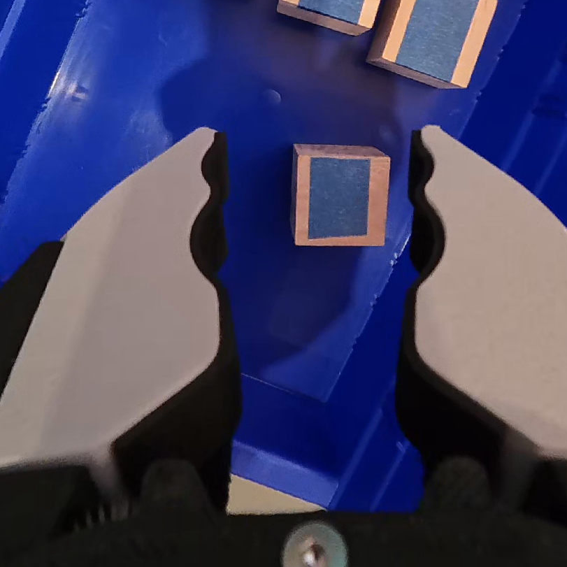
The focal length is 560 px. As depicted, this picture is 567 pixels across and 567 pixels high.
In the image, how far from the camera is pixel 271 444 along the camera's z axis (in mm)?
267

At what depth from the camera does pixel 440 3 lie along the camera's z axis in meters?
0.205

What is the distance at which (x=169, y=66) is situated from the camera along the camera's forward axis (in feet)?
0.807

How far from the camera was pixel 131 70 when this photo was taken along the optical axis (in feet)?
0.809

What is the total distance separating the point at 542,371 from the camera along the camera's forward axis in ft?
0.241

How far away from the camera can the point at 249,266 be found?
28.2 centimetres
